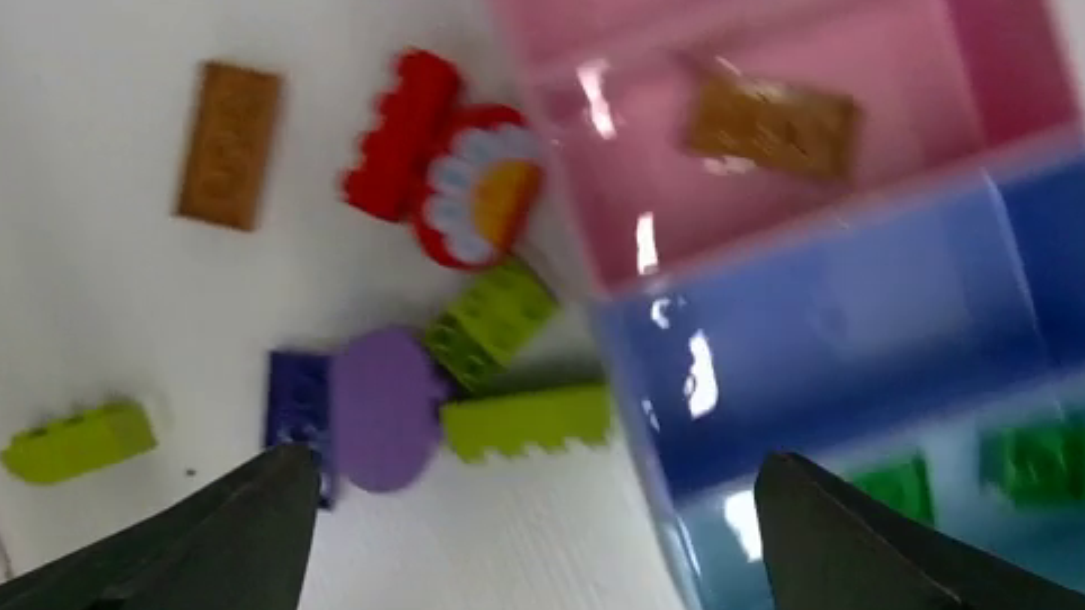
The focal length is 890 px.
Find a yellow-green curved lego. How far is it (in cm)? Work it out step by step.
Location: (82, 444)
Endpoints: (67, 419), (86, 472)
Apparent size = √((86 - 67)² + (472 - 419)²) = 56 px
Real size ≈ 2.2 cm
Depth = focal length × real size / apparent size = 890 × 2.2 / 56 = 35.0 cm
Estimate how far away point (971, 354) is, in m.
0.350
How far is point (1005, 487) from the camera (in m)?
0.344
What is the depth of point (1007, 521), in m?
0.350
